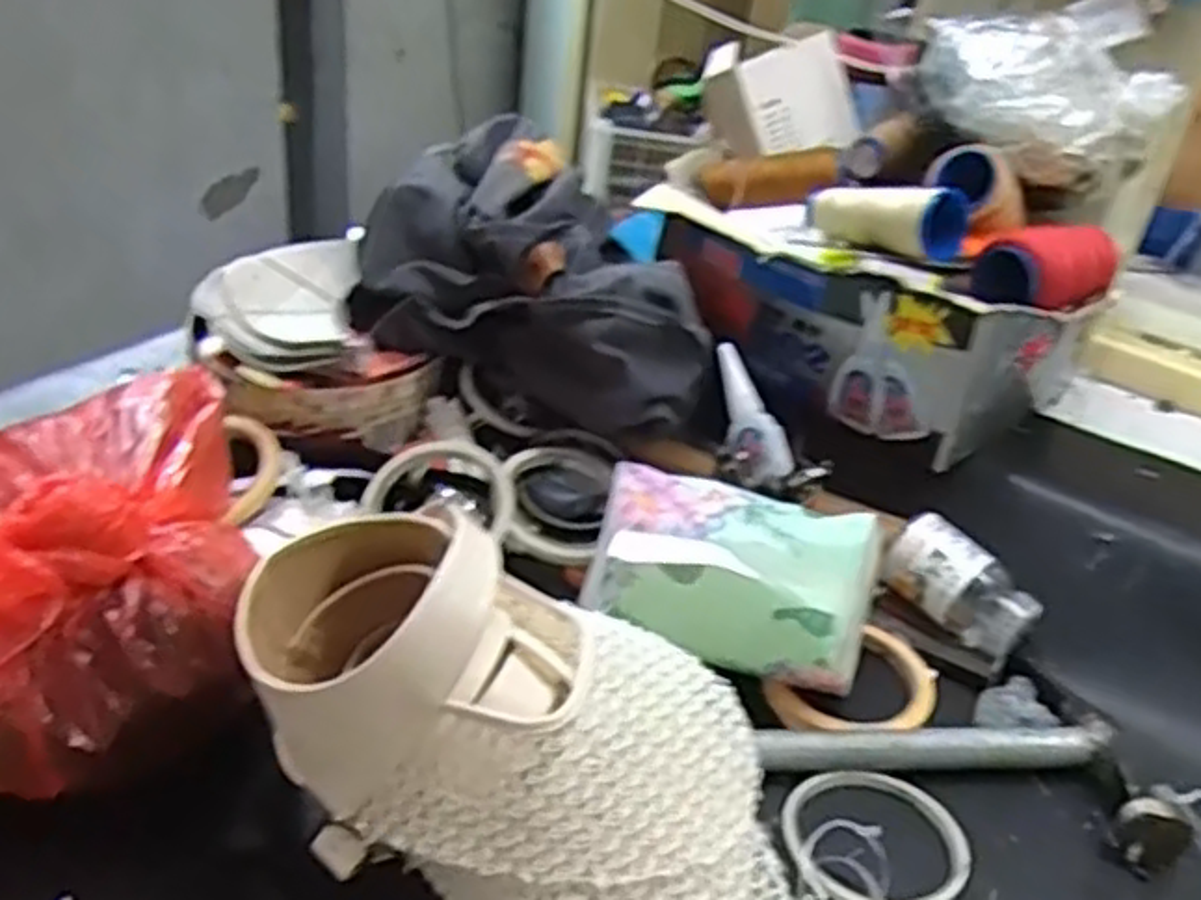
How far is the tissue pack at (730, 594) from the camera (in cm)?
59.6
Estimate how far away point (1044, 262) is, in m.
0.65
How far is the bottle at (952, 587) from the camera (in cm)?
65.1
